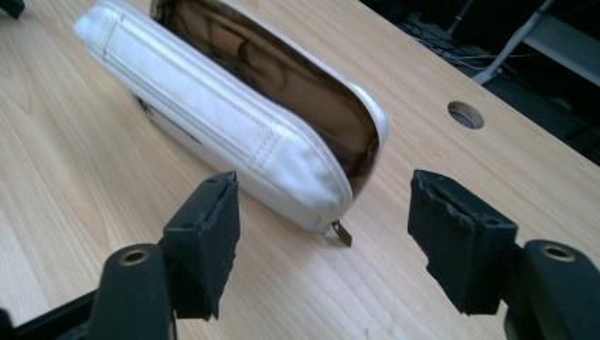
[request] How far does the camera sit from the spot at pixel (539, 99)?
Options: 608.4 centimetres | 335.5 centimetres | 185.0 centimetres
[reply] 185.0 centimetres
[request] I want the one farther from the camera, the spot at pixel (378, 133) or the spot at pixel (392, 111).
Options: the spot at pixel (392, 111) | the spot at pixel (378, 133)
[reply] the spot at pixel (392, 111)
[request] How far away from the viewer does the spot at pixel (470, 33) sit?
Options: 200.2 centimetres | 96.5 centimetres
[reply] 200.2 centimetres
